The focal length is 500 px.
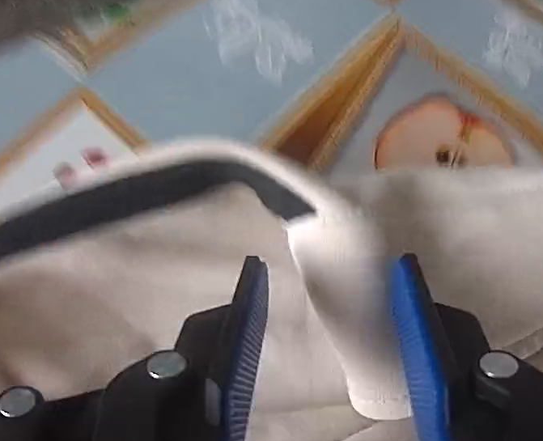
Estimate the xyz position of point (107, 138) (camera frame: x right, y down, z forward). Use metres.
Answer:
(-0.061, -0.029, 0.174)

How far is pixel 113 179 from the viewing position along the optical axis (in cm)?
14.5

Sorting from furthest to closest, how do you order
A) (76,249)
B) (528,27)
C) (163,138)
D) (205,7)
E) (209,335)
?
(528,27) > (205,7) > (163,138) > (76,249) > (209,335)

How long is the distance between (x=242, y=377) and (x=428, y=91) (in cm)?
16.6

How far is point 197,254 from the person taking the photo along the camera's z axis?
15.2 cm

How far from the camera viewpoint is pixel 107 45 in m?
0.19

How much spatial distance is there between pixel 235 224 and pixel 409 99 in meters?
0.10

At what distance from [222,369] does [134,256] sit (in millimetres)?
74

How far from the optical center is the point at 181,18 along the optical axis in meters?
0.21

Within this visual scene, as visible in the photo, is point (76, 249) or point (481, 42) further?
point (481, 42)

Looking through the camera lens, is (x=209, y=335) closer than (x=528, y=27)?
Yes

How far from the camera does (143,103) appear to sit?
18.3cm

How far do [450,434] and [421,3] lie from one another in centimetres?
22.7

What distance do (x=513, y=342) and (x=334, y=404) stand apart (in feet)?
0.19

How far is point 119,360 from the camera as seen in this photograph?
0.453 feet

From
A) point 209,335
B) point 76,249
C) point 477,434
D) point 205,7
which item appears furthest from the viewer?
point 205,7

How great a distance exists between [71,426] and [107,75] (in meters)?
0.15

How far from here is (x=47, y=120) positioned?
17.3cm

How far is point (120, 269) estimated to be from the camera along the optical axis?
14.6 centimetres

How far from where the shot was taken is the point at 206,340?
9.1cm

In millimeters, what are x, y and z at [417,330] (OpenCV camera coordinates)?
(28, 22, 91)

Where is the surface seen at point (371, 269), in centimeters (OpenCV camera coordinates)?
(2.4, 1.2, 12.0)

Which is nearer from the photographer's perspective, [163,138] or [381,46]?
[163,138]
